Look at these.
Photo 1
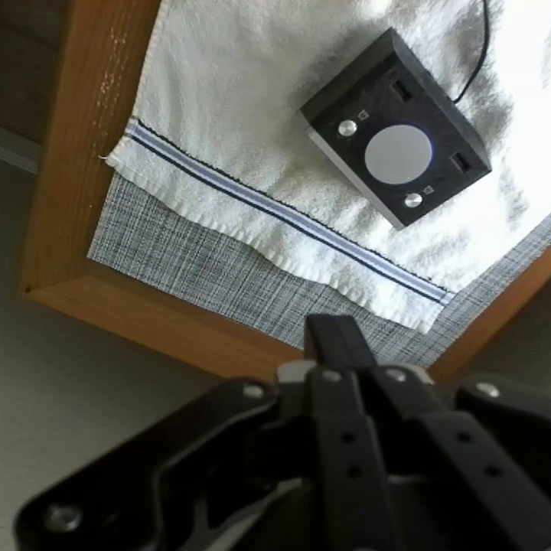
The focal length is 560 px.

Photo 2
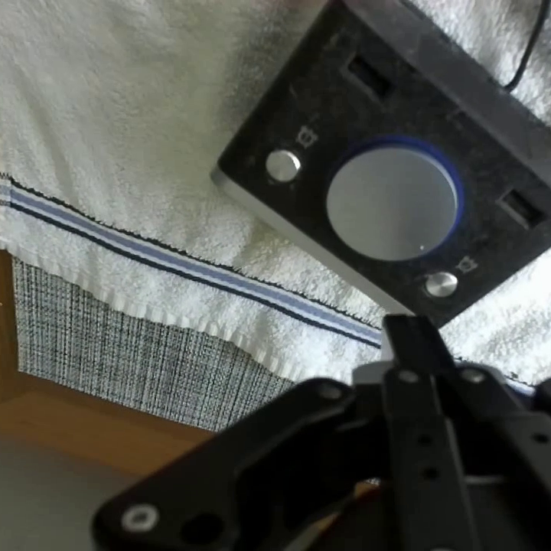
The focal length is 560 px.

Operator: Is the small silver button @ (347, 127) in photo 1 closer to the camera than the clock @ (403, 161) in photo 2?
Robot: no
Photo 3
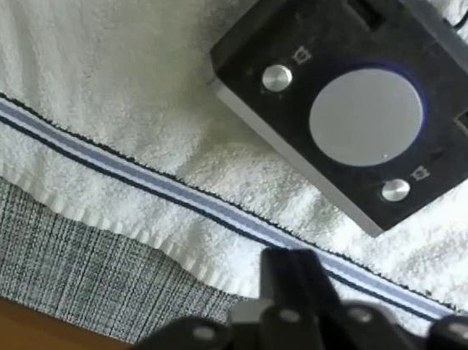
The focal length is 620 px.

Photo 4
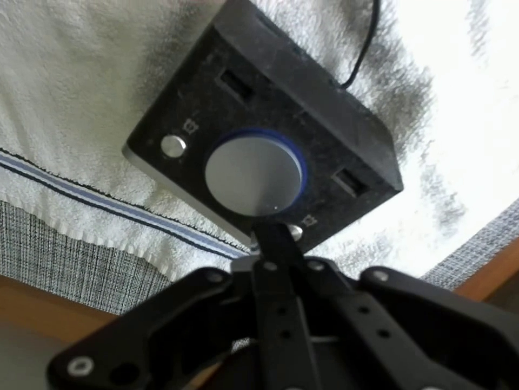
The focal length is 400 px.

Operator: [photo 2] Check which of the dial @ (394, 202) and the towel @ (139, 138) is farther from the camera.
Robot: the towel
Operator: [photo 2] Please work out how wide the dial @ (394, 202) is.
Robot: ~3.9cm
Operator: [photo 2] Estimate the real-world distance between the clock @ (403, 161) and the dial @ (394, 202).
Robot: ~1.3cm
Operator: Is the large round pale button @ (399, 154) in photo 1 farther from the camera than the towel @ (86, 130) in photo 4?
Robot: yes
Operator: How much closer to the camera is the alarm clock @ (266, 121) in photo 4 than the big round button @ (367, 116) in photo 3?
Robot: 7.1cm
